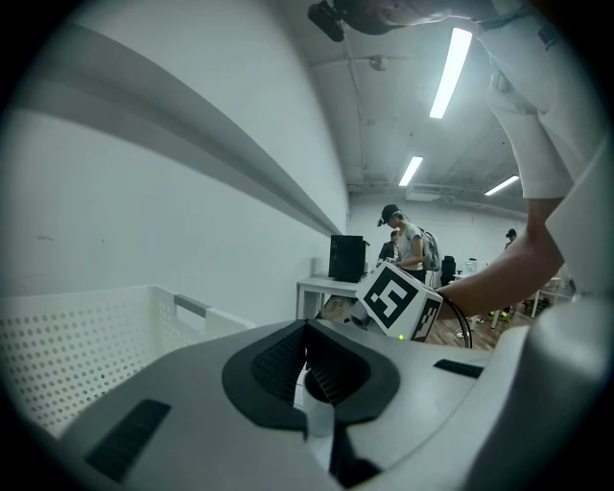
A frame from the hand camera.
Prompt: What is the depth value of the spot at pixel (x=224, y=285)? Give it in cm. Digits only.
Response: 62.6

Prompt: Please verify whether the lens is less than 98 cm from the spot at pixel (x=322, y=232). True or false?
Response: false

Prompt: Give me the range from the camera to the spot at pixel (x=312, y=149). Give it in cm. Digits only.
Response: 120.0

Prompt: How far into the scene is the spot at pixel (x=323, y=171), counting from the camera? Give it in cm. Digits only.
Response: 159.9

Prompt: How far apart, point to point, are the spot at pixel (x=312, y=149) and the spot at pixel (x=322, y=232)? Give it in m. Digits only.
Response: 1.293

